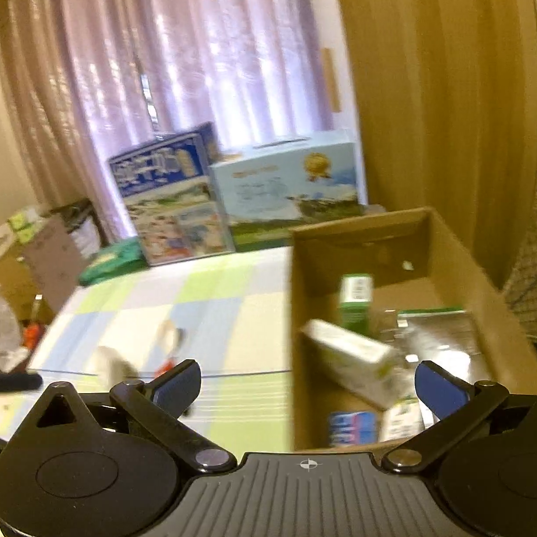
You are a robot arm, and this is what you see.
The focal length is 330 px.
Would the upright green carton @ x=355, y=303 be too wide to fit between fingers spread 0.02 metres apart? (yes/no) Yes
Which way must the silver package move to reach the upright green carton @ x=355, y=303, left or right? left
